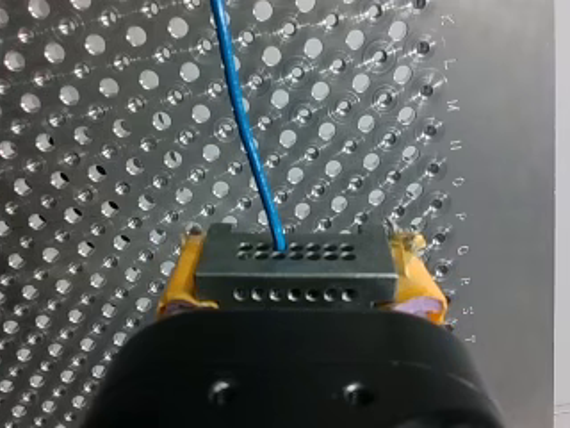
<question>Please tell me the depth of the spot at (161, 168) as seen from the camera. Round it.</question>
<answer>0.30 metres</answer>
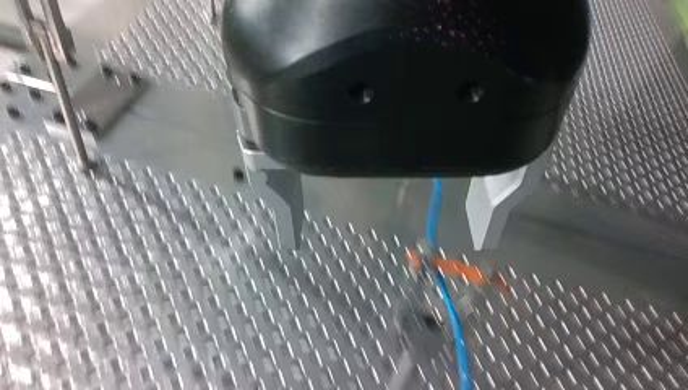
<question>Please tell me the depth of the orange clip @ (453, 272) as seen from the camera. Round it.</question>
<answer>0.41 metres</answer>
